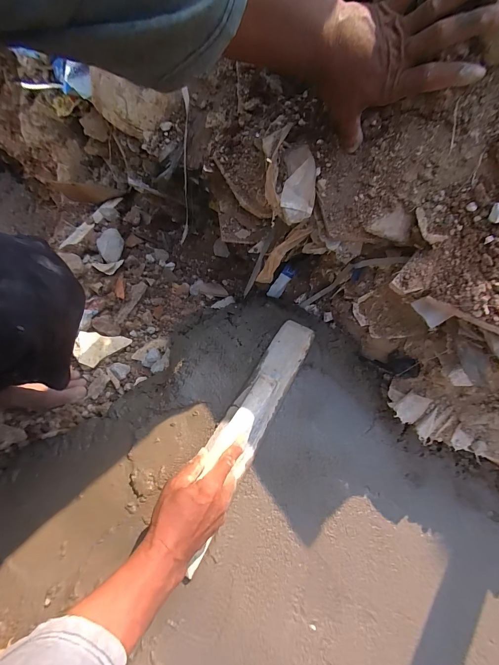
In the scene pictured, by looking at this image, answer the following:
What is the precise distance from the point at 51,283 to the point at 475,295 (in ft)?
1.380

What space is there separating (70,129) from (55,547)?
0.834m

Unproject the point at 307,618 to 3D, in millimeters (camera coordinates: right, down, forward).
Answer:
(75, 371, 393)

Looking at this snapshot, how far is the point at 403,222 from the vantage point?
35.7 cm

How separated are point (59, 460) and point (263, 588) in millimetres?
349

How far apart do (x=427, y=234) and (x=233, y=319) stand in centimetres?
31.4

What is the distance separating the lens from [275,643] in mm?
383

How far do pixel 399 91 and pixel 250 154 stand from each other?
184 mm

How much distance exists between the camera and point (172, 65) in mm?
227

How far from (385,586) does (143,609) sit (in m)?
0.311

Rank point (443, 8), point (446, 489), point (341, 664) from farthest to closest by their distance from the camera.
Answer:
point (446, 489) → point (341, 664) → point (443, 8)

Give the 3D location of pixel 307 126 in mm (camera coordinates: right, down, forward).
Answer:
(75, -266, 391)

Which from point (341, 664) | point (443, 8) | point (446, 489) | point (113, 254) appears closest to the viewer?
point (443, 8)

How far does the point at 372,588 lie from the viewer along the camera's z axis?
1.315 feet

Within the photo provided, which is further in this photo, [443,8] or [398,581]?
[398,581]

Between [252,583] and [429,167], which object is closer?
[429,167]

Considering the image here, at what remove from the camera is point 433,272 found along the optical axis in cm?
33.7

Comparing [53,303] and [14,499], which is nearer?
[53,303]

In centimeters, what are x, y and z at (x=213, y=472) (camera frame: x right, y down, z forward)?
(-4.4, 17.3, 37.4)

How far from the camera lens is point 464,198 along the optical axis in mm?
316

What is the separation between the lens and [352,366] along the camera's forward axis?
0.501m

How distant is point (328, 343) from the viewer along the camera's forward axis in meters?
0.507

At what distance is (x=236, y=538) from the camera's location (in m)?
0.425
